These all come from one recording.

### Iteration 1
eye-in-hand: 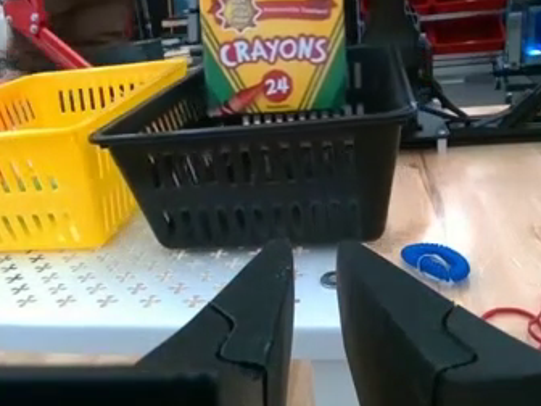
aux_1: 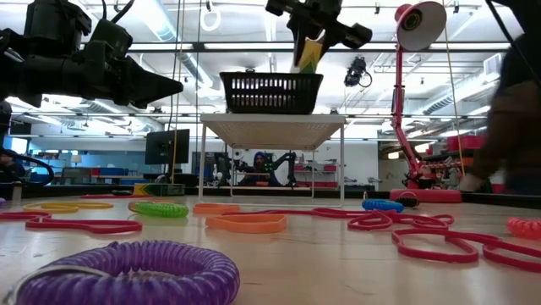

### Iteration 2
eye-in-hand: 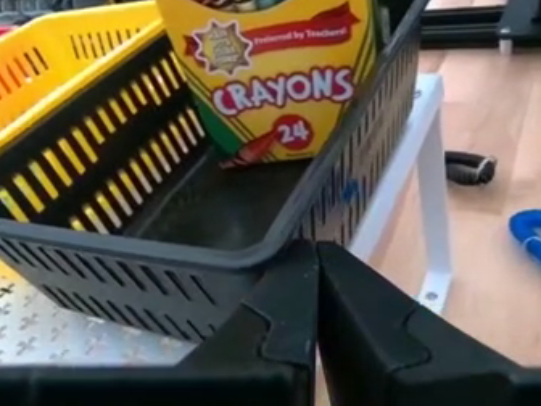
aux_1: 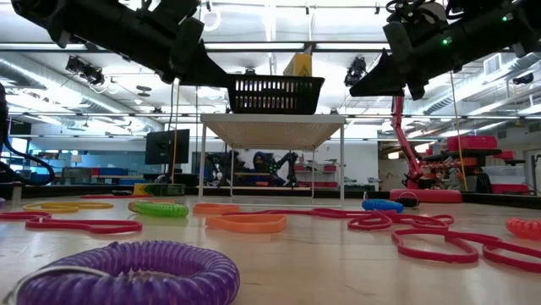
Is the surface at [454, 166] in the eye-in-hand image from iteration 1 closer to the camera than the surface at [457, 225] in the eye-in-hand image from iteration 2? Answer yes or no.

no

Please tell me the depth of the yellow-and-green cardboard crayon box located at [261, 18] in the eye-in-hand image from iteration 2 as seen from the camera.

~6.9 inches

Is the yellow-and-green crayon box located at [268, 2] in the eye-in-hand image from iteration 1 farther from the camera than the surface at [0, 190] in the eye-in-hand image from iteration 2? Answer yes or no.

yes

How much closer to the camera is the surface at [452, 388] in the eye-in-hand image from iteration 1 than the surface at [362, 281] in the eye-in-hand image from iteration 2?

1.1 inches

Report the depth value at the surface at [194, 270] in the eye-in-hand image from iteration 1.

~7.9 inches

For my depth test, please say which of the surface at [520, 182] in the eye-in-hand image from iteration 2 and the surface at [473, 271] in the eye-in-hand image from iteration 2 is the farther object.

the surface at [520, 182] in the eye-in-hand image from iteration 2

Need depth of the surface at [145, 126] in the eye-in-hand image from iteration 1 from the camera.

~8.7 inches

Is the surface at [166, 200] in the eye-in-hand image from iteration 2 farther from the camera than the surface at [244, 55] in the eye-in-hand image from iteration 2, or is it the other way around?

the surface at [166, 200] in the eye-in-hand image from iteration 2

